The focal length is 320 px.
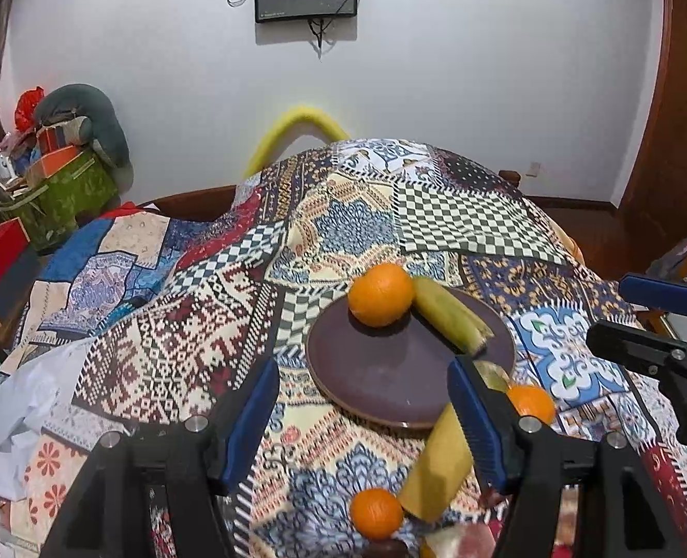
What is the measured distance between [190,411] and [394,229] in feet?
1.175

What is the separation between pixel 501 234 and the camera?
0.452 meters

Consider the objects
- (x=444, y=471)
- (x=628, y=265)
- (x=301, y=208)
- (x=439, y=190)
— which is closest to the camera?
(x=444, y=471)

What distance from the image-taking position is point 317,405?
0.243 meters

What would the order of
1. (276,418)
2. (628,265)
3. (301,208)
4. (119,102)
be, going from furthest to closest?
(628,265), (119,102), (301,208), (276,418)

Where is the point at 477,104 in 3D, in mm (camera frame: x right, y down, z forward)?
(627, -845, 1264)

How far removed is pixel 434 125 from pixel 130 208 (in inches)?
51.55

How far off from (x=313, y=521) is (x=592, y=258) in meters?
1.821

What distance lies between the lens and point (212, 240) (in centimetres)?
52.1

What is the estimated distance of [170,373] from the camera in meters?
0.262

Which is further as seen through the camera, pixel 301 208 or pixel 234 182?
pixel 234 182

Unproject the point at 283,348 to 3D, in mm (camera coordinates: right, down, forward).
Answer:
(-56, 65, 289)

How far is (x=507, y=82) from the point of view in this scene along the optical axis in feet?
3.849

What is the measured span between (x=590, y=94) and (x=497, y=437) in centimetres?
205.3

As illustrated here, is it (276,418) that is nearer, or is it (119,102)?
(276,418)

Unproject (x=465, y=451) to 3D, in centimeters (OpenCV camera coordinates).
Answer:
(7.6, 11.0, 17.0)

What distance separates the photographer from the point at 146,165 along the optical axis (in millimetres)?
1285

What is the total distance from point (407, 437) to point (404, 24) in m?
1.437

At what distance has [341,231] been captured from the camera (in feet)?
1.527

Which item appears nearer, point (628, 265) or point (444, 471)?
point (444, 471)

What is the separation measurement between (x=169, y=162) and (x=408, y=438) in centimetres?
156.4

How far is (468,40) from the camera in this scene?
1.039 meters

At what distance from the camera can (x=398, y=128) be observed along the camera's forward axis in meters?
1.343
